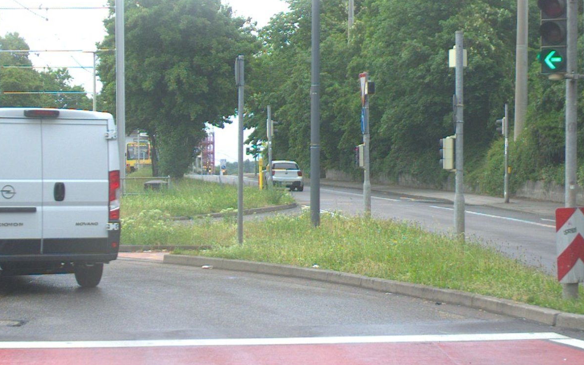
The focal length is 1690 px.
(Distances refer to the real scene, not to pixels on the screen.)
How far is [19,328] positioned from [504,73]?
56.8m

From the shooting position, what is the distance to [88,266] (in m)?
20.9

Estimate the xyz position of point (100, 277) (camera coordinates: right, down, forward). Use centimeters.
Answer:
(-239, 118, 2106)

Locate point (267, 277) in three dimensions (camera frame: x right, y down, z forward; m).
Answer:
(-0.32, 1.24, 22.18)

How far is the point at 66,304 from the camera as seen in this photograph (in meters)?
18.6

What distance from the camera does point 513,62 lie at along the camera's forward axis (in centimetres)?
7230

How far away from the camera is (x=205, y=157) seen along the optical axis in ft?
241

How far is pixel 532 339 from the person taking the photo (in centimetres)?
1493

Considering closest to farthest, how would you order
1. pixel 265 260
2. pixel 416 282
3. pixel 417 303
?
pixel 417 303, pixel 416 282, pixel 265 260

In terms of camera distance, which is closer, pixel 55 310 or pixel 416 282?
pixel 55 310

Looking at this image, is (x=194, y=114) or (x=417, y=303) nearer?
(x=417, y=303)

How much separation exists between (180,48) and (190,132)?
3.80 m

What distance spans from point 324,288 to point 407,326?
4.67 meters

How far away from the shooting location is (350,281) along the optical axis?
834 inches

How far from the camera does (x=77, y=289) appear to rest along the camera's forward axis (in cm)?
2077

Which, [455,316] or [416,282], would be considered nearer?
[455,316]

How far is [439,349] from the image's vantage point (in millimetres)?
14042

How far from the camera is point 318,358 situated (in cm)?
1363

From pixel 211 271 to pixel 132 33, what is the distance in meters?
50.0

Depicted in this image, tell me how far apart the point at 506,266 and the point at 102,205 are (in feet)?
15.8

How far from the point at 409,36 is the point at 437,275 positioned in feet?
187

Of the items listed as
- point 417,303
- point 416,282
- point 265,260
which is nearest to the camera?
point 417,303

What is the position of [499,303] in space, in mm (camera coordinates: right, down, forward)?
(2129, 1239, 17381)
